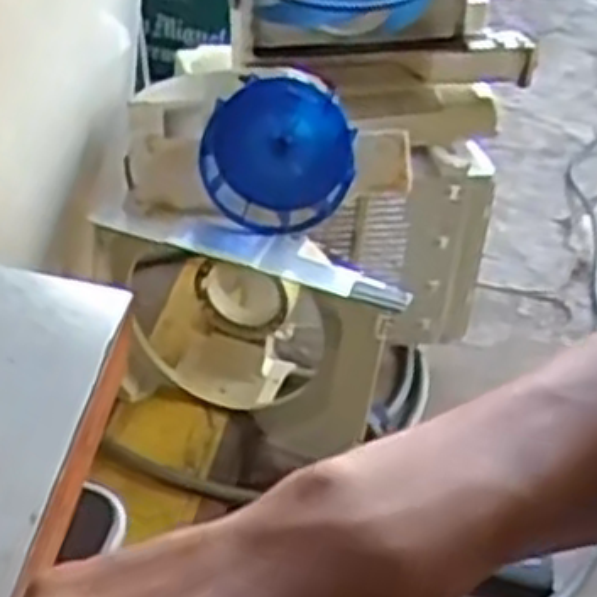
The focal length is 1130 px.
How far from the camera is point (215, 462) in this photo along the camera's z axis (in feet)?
4.57

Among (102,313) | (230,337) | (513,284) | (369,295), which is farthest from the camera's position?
(513,284)

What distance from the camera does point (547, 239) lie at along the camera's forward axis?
197.3 centimetres

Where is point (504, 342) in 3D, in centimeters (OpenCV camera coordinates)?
(30.5, 6.6, 171.5)

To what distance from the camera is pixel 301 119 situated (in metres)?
1.28

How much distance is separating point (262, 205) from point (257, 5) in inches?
10.64

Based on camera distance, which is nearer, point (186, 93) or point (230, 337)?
point (186, 93)

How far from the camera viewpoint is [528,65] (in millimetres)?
1498

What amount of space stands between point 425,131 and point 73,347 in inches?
42.75

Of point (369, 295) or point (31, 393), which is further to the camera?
point (369, 295)

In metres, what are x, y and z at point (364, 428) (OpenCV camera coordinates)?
(0.087, 0.173, 1.509)

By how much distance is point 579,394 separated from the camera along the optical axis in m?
0.39

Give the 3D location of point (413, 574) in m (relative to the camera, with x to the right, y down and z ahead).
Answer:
(0.033, 0.080, 0.330)

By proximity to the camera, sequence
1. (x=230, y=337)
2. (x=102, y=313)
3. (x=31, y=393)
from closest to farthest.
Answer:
(x=31, y=393) < (x=102, y=313) < (x=230, y=337)

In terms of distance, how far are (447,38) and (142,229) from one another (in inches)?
19.61

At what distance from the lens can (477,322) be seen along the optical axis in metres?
1.74

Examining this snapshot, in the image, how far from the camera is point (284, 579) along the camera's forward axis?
318 mm

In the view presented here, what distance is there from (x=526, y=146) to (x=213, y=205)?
38.79 inches

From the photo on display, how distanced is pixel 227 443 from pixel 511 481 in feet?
3.64

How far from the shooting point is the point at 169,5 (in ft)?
6.57

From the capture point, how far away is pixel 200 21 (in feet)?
6.64

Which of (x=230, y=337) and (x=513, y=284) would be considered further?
(x=513, y=284)

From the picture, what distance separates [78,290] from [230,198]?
79.4 centimetres
